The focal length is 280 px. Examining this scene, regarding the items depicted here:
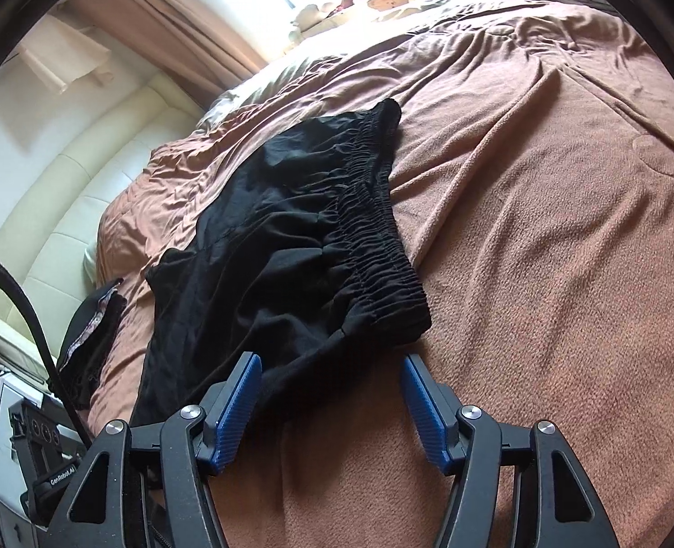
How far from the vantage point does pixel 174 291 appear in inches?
11.14

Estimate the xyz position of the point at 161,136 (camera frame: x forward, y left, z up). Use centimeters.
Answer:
(123.2, 98.2, 79.5)

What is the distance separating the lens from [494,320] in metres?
0.104

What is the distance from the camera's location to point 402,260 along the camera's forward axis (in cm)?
12.8

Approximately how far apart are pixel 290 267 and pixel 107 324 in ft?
1.973

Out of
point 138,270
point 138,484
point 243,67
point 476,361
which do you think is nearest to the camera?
point 138,484

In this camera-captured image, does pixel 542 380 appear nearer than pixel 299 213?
Yes

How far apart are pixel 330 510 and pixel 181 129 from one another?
6.041ft

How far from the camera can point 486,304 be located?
0.109 m

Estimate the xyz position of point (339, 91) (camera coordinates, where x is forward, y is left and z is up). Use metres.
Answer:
(0.402, -0.007, 0.308)

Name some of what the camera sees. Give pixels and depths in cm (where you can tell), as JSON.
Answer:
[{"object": "pants", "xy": [277, 252], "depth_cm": 16.1}, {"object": "dark folded garment", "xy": [92, 343], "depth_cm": 42.8}, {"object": "cream padded headboard", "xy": [60, 198]}]

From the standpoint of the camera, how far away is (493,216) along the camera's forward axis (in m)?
0.131

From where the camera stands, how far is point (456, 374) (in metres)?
0.100

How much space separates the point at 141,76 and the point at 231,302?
2034 millimetres

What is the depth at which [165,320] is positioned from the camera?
0.858 ft

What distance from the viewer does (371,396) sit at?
0.112m

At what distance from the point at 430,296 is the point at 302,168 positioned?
0.560ft
